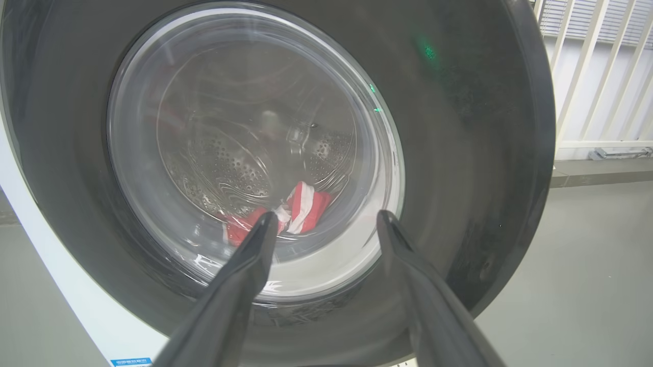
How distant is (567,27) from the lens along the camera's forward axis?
1.144 meters

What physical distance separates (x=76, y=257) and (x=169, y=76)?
0.242 meters

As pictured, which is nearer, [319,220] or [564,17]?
[319,220]

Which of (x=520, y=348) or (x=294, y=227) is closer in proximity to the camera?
(x=294, y=227)

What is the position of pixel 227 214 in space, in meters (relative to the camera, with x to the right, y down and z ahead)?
(-0.163, 0.028, 0.405)

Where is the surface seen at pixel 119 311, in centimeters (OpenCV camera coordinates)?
(-31.8, 17.4, 36.5)

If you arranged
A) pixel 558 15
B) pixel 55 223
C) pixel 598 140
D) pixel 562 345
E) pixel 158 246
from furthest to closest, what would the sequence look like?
pixel 598 140 > pixel 558 15 > pixel 562 345 > pixel 158 246 > pixel 55 223

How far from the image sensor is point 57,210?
0.823 feet

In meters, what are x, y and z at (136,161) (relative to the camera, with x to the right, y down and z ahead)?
(-0.241, -0.046, 0.306)

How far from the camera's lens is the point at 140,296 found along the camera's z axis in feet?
1.053

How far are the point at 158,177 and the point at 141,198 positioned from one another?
3.5cm

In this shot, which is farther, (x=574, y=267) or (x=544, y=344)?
(x=574, y=267)

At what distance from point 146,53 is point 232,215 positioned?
0.243 metres

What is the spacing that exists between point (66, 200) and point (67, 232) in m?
0.037

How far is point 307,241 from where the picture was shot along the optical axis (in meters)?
0.396

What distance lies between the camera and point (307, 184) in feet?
1.368

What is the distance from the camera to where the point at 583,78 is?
4.215 feet

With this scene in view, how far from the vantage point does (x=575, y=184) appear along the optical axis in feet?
4.628

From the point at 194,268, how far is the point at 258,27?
1.057 feet

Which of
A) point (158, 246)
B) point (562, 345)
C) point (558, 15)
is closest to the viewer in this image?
point (158, 246)

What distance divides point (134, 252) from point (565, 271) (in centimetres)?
118.7

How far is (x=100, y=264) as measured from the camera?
297 millimetres

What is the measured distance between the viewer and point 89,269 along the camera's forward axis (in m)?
0.295
